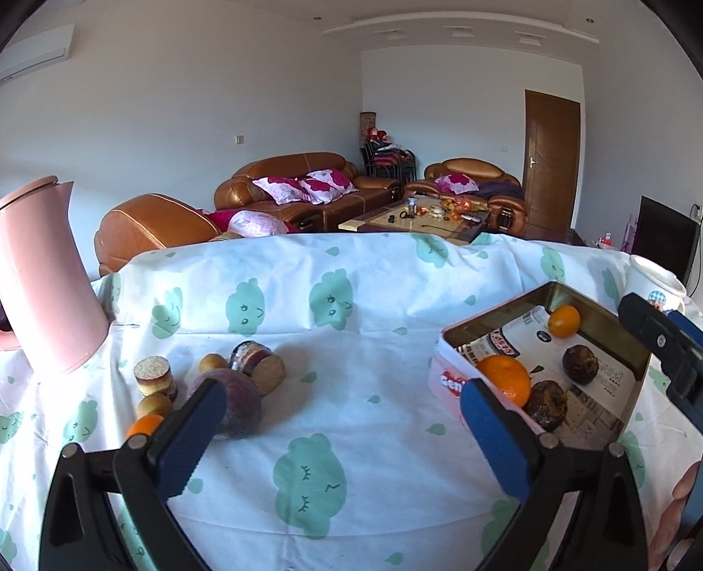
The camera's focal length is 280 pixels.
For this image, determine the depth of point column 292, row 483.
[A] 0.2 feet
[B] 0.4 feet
[B]
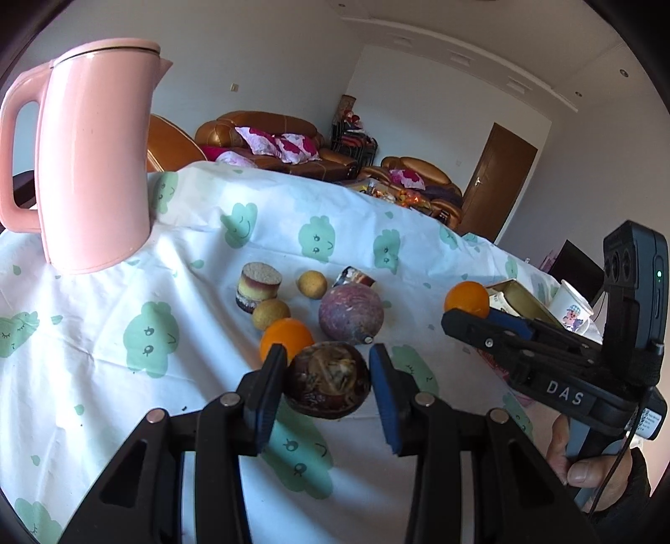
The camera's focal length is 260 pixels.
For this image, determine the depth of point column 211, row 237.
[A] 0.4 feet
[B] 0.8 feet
[B]
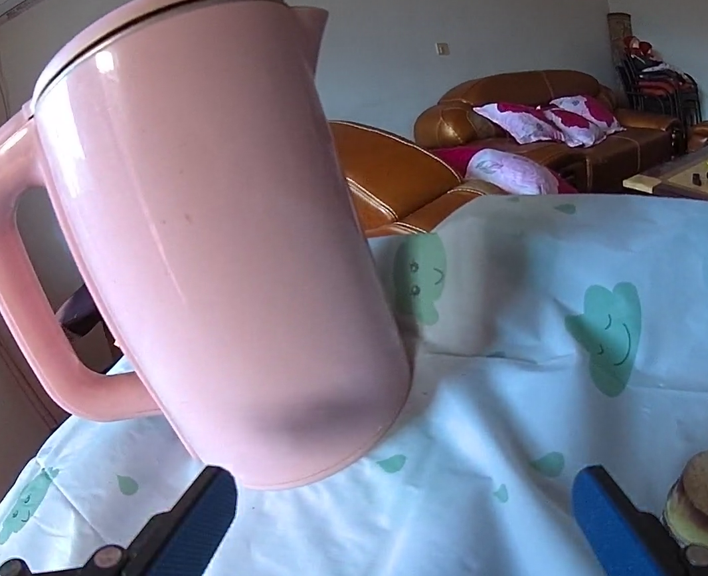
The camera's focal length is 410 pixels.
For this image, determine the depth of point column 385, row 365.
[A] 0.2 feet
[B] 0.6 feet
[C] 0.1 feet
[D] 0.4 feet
[B]
